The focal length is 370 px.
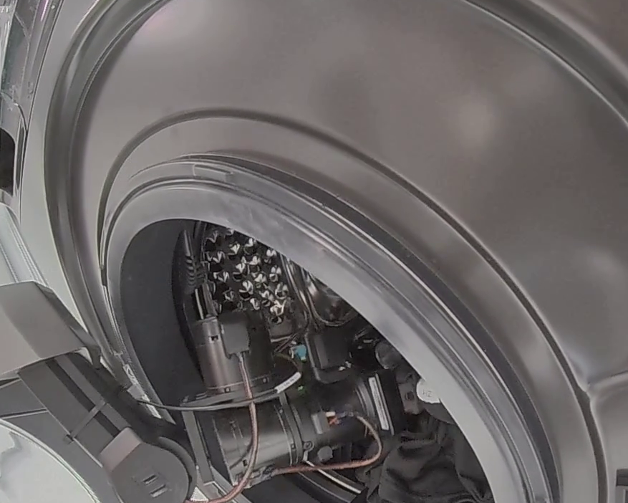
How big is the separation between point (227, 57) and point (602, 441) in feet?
0.521

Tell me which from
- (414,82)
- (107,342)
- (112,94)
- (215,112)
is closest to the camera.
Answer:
(414,82)

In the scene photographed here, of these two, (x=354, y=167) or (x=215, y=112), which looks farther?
(x=215, y=112)

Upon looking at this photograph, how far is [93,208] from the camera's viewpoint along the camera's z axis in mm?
226

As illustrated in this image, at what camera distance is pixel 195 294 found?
313mm

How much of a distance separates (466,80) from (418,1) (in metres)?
0.019

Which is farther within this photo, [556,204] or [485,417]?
[485,417]

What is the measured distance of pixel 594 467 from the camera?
7.8cm

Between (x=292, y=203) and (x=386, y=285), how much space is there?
0.037m

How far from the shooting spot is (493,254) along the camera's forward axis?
0.276ft

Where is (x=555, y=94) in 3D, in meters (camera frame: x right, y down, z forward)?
(0.043, -0.032, 0.060)

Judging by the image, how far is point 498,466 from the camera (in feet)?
0.316

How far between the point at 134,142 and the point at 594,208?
177 mm

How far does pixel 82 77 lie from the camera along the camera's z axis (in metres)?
0.167

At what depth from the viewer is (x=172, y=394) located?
30.4 cm

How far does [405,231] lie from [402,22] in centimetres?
5.0

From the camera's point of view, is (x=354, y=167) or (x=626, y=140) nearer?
(x=626, y=140)

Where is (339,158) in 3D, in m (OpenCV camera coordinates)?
(0.006, -0.025, 0.103)

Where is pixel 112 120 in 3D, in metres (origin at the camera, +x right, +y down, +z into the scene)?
(-0.096, -0.065, 0.172)

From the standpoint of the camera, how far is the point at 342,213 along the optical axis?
0.348 feet

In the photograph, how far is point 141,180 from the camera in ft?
0.548

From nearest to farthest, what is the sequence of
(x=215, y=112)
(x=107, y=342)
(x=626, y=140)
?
(x=626, y=140), (x=215, y=112), (x=107, y=342)

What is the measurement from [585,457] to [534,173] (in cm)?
8.5
